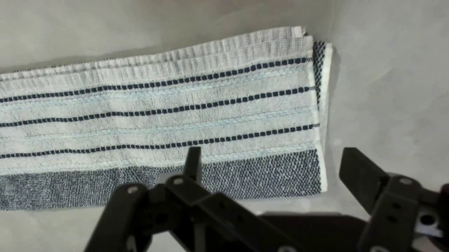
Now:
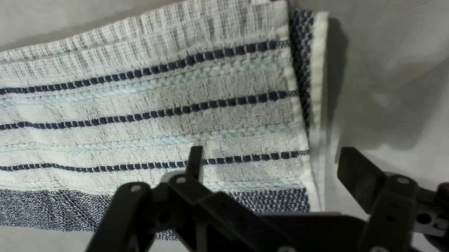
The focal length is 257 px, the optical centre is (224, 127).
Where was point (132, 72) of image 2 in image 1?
[212, 75]
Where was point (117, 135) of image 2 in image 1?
[190, 119]
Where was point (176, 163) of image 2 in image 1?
[231, 137]
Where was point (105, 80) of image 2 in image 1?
[190, 80]
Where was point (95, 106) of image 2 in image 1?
[179, 98]
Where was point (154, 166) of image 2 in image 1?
[214, 140]
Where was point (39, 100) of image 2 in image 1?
[134, 94]
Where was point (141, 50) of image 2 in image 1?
[221, 61]
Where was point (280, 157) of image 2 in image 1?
[301, 129]
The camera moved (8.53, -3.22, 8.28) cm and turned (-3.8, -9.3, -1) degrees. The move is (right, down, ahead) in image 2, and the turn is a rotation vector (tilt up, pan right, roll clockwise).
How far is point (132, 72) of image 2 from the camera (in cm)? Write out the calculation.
Match in image 1: (212, 75)
Lens distortion: small
Corrected for the turn = (212, 75) rotated by (3.8, 9.3, 1) degrees = (255, 57)
Parallax in x = 255 − 132 = 123 px
Pixels from centre = 255 − 224 = 31 px
Depth = (focal length × move right − pixels from centre × move ahead) ÷ parallax = (257 × 8.53 − 31 × 8.28) ÷ 123 = (2192.21 − 256.68) ÷ 123 = 1935.53 ÷ 123 = 15.7 cm
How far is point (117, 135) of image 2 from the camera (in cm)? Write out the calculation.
Match in image 1: (190, 119)
Lens distortion: small
Corrected for the turn = (190, 119) rotated by (3.8, 9.3, 1) degrees = (232, 102)
Parallax in x = 232 − 117 = 115 px
Pixels from centre = 232 − 224 = 8 px
Depth = (focal length × move right − pixels from centre × move ahead) ÷ parallax = (257 × 8.53 − 8 × 8.28) ÷ 115 = (2192.21 − 66.24) ÷ 115 = 2125.97 ÷ 115 = 18.5 cm
